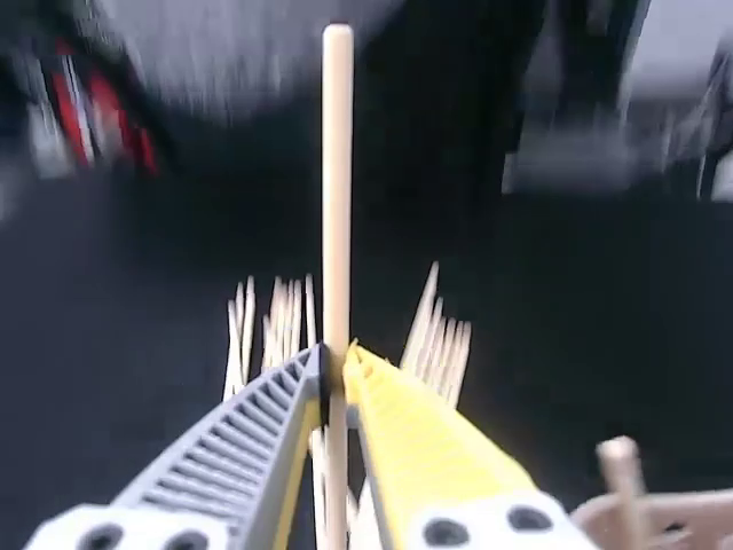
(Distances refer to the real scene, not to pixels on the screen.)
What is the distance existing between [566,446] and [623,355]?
0.081 m

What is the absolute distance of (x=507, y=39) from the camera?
1.614 feet

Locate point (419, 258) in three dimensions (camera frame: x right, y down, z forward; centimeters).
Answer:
(5.4, -0.8, 42.6)

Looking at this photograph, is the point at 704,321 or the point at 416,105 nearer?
the point at 704,321

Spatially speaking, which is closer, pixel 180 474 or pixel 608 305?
pixel 180 474

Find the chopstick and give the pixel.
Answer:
[338, 172]

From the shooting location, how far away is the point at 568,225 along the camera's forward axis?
435 millimetres

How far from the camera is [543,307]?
383 mm

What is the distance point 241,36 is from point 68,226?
32.7 cm

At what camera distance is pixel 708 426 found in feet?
1.031

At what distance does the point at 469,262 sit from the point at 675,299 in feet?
0.484

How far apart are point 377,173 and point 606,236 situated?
0.211 metres

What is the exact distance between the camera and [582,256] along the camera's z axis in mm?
412

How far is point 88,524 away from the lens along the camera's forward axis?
71 mm

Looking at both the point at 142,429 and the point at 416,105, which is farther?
the point at 416,105

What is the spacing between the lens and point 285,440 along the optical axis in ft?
0.320

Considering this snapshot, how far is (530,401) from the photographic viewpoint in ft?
1.102

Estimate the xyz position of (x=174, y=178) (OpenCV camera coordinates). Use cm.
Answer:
(-18.1, -9.1, 52.9)
